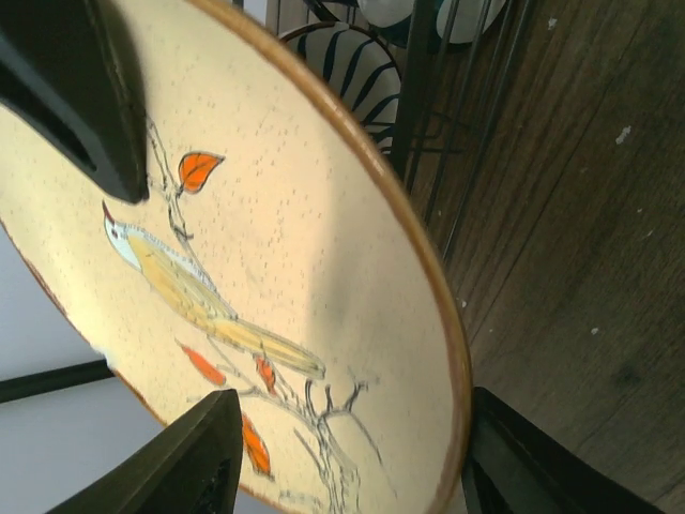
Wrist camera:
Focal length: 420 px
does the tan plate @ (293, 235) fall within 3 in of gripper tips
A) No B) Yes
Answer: B) Yes
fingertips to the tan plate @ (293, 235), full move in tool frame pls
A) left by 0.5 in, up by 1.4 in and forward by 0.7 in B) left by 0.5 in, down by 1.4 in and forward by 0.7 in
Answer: A) left by 0.5 in, up by 1.4 in and forward by 0.7 in
